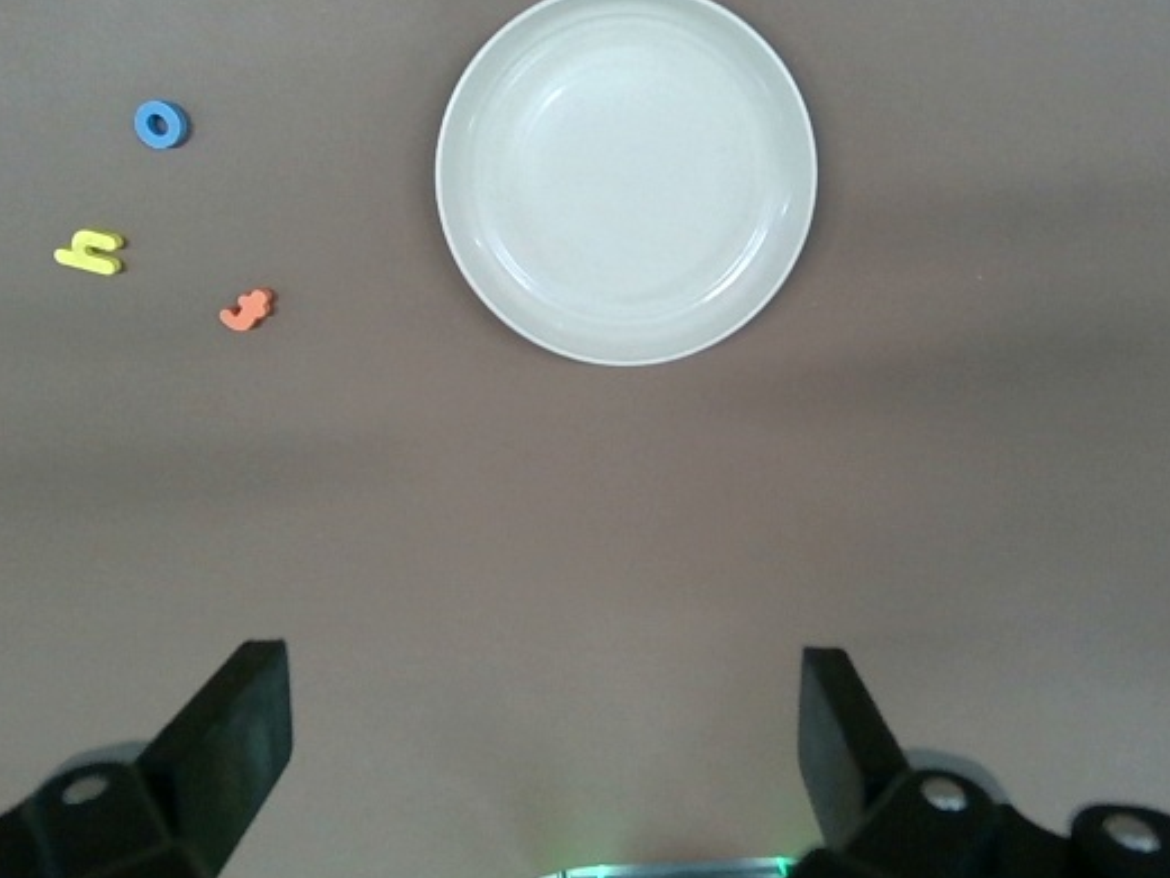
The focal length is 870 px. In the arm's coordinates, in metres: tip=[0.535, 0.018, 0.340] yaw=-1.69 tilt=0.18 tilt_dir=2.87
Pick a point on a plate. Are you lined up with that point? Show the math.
Plate: at (627, 165)
Where the gripper would land: (600, 279)
Offset right in the picture ~ 0.016 m
Offset up in the picture ~ 0.063 m
Picture right, in the arm's axes = (cos(yaw), sin(yaw)) = (cos(-1.69), sin(-1.69)) = (-0.119, -0.993)
Picture up, in the arm's axes = (-sin(yaw), cos(yaw)) = (0.993, -0.119)
Move = offset right * picture right + offset up * picture up = 0.016 * (-0.119, -0.993) + 0.063 * (0.993, -0.119) = (0.061, -0.023) m
New position = tip + move = (0.535, 0.018) + (0.061, -0.023) = (0.596, -0.005) m
Distance to move = sqrt(0.061**2 + (-0.023)**2) = 0.065 m
Lined up (within 0.02 m)? 0.065 >= 0.02, so no
